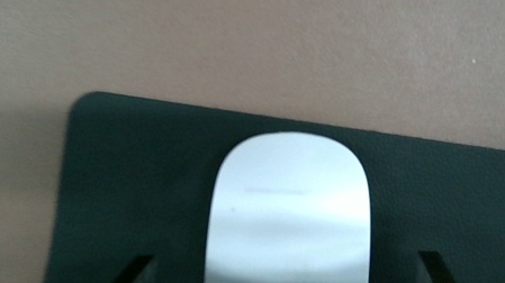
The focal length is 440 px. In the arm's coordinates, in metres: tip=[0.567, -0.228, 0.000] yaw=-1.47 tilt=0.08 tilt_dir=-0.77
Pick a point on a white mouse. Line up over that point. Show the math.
White mouse: pixel (285, 237)
Going straight down, the gripper lands at: (289, 261)
Offset right in the picture: about -0.002 m
Offset up in the picture: about 0.011 m
Picture right, in the arm's axes = (cos(yaw), sin(yaw)) = (cos(-1.47), sin(-1.47)) = (0.101, -0.995)
Picture up, in the arm's axes = (-sin(yaw), cos(yaw)) = (0.995, 0.101)
Move = offset right * picture right + offset up * picture up = -0.002 * (0.101, -0.995) + 0.011 * (0.995, 0.101) = (0.011, 0.003) m
Goal = tip + move = (0.567, -0.228) + (0.011, 0.003) = (0.578, -0.225) m
Distance to move = sqrt(0.011^2 + 0.003^2) = 0.011 m
Lined up already (within 0.02 m)? 0.011 < 0.02, so yes
